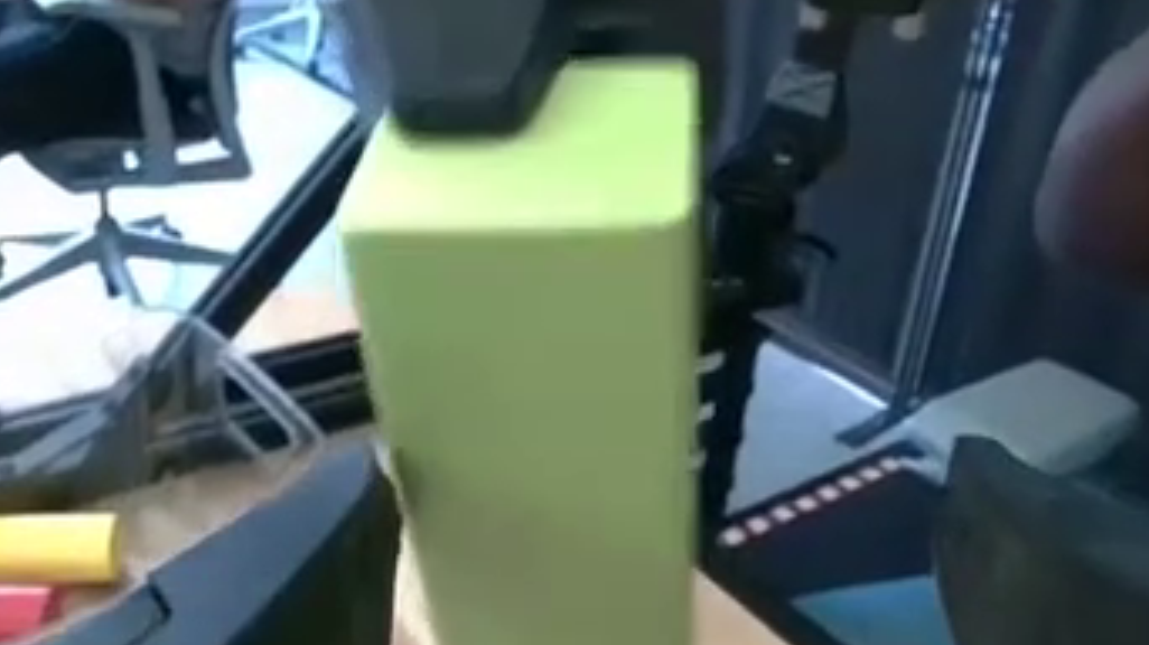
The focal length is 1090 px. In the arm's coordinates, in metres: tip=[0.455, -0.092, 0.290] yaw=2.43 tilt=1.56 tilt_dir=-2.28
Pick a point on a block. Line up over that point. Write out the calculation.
Block: at (535, 351)
Where the gripper would land: (661, 499)
Gap right in the image ≈ -0.013 m
Gap up in the image ≈ -0.007 m, after correcting for the viewing angle (in raw pixels, the point is above the landing spot)
Image right, in the arm's axes = (cos(yaw), sin(yaw)) = (cos(2.43), sin(2.43)) = (-0.757, 0.653)
Image up, in the arm's axes = (-sin(yaw), cos(yaw)) = (-0.653, -0.757)
Move = gap right · image right + gap up · image up = -0.013 · (-0.757, 0.653) + (-0.007) · (-0.653, -0.757) = (0.014, -0.003) m
Target = tip + move = (0.455, -0.092) + (0.014, -0.003) = (0.469, -0.095) m
Distance to move = √(0.014² + (-0.003)²) = 0.014 m
Lined up before the move (within 0.02 m)? 0.014 < 0.02, so yes
